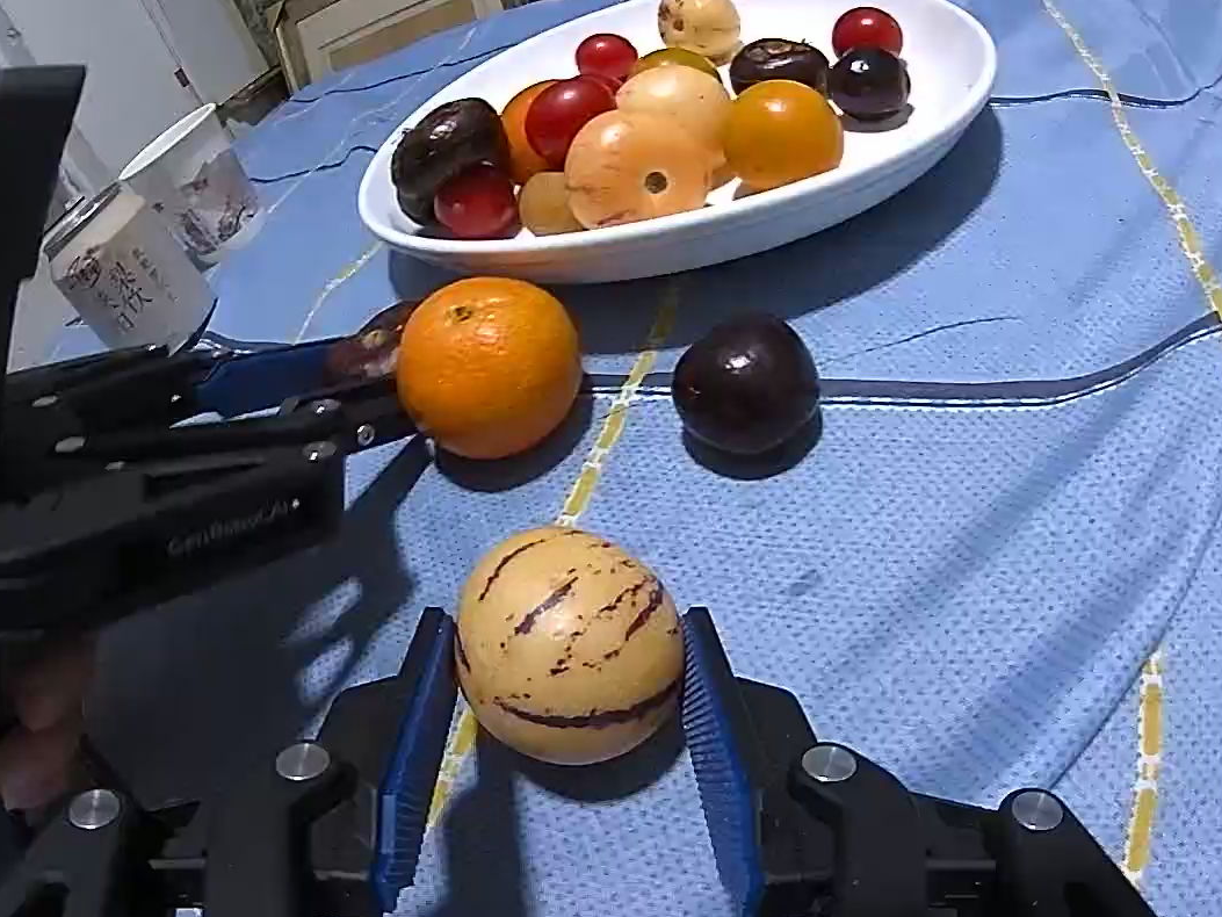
If the gripper fingers can only open to 0.02 m, is the orange at (490, 366) narrow enough to fit between them? Return a boolean.
False
right or left: where does the orange at (490, 366) have to go to get to the white plate at (681, 250)?
Right.
